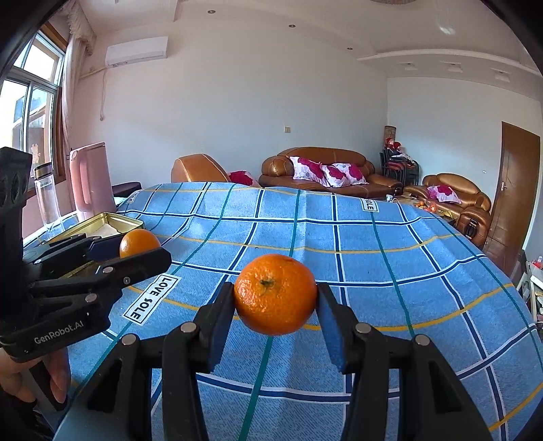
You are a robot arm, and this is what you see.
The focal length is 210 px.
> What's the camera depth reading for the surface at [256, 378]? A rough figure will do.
14 cm
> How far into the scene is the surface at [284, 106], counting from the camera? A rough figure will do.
259 cm
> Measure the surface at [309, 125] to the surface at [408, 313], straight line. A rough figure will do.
322 cm
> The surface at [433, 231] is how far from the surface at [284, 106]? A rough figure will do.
292 cm
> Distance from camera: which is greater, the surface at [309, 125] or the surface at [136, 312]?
the surface at [309, 125]
